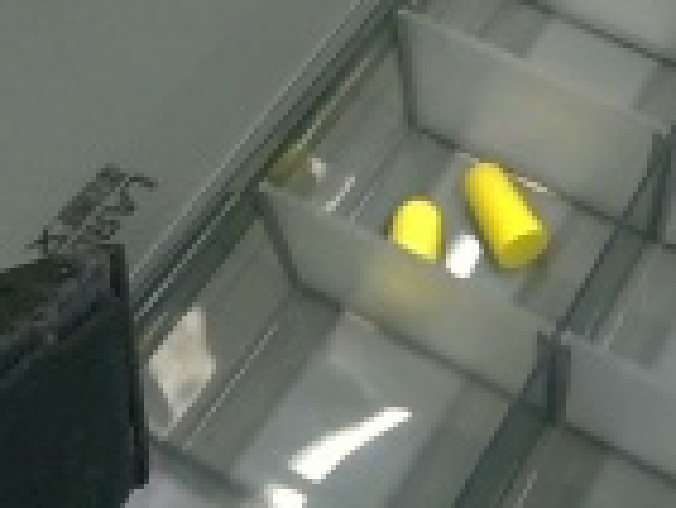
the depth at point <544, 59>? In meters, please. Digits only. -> 0.258
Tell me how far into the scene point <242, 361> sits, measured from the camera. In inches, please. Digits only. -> 9.0
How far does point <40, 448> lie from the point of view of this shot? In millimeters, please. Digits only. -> 78
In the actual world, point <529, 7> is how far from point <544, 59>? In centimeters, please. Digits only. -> 1.8
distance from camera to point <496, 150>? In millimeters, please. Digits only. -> 240
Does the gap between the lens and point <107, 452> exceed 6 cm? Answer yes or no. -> yes
